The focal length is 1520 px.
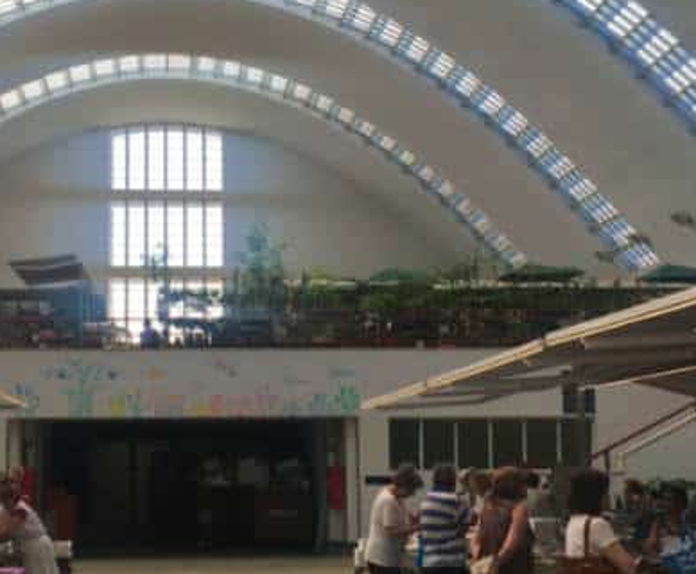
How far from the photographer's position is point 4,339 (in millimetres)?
30576

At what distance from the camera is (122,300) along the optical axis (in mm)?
56157

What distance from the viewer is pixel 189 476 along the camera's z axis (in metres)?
35.0

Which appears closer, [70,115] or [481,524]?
[481,524]

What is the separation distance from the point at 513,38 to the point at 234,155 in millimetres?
20673

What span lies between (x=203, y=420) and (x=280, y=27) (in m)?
17.1

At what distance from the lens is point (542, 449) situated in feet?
104

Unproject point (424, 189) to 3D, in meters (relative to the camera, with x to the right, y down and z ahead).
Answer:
(2.85, -3.68, 57.26)

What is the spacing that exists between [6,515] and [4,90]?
3721 centimetres

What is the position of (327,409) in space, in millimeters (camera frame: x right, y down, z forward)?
(-419, 2443, 30393)

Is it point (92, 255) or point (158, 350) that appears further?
point (92, 255)

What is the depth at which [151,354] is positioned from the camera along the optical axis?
1189 inches

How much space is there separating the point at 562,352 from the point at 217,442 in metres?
23.8

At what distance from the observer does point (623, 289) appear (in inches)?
1192

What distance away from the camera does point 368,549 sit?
39.8 feet

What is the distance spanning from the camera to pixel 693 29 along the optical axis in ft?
111

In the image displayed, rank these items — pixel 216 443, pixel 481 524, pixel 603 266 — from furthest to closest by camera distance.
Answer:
1. pixel 603 266
2. pixel 216 443
3. pixel 481 524

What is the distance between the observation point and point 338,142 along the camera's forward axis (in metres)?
57.1

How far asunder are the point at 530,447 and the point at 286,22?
770 inches

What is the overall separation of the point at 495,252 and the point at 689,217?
13804 mm

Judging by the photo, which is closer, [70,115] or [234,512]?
[234,512]

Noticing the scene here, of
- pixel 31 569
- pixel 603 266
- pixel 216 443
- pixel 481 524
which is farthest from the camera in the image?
pixel 603 266

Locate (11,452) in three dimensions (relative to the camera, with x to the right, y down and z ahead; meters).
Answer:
(-6.68, 3.30, 30.02)
